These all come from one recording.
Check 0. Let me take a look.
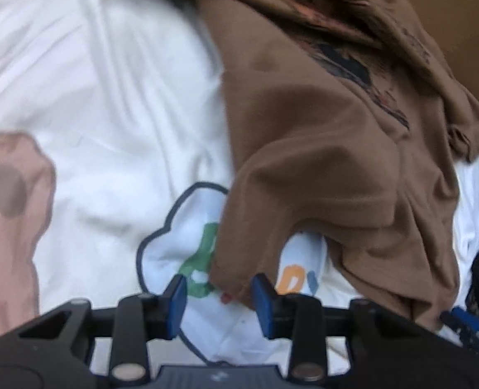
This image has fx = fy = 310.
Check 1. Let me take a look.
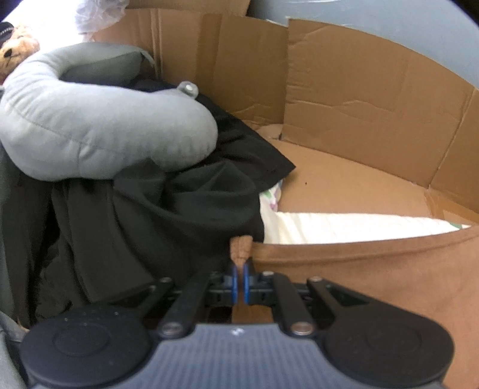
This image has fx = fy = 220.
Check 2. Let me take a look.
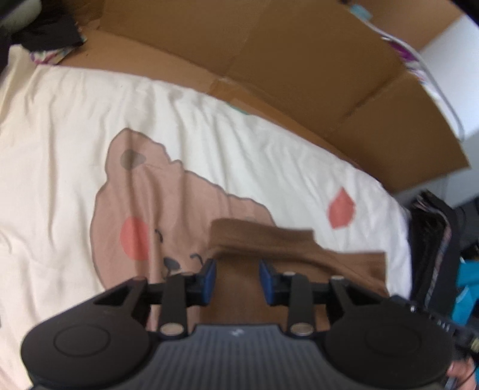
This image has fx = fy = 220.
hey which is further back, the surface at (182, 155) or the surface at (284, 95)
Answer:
the surface at (284, 95)
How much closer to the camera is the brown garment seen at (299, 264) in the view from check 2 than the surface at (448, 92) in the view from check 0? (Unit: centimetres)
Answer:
12.9 cm
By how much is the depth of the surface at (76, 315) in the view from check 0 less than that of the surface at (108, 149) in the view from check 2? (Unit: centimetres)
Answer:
11.1 cm
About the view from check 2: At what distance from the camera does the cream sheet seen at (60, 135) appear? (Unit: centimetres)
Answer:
about 18.0 cm
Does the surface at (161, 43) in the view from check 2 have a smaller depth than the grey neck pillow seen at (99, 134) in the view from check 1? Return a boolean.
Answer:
false
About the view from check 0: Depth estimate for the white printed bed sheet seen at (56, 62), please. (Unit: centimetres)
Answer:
about 14.8 cm
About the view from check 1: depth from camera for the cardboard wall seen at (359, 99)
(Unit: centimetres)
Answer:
about 26.7 cm
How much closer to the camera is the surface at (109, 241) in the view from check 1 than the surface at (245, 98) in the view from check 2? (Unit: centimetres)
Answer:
20.6 cm
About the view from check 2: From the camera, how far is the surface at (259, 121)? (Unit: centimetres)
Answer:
about 30.4 cm
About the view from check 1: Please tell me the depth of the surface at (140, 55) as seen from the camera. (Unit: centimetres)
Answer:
about 26.8 cm
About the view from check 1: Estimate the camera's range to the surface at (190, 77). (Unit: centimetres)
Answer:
about 31.6 cm
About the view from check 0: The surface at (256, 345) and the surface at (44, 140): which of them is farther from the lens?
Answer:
the surface at (256, 345)
